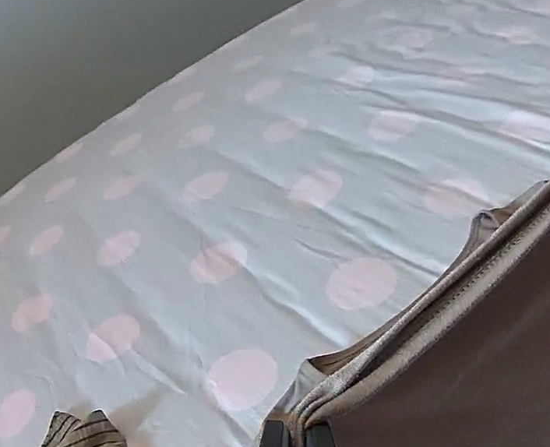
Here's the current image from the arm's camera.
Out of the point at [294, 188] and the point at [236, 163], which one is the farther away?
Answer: the point at [236, 163]
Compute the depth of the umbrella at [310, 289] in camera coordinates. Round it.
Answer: no umbrella in view
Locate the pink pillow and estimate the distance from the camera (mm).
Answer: pink pillow not visible
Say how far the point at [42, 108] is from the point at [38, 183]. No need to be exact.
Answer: roughly 852 millimetres
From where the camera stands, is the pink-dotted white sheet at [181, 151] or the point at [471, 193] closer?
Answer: the point at [471, 193]
